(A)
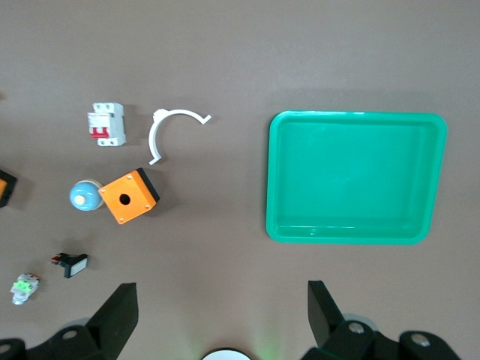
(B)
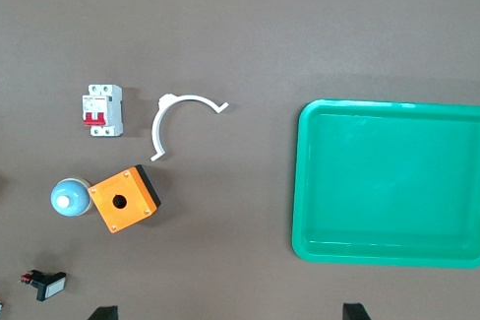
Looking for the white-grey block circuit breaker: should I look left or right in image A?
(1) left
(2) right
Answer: (1) left
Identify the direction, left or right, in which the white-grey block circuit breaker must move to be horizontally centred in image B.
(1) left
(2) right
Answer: (2) right
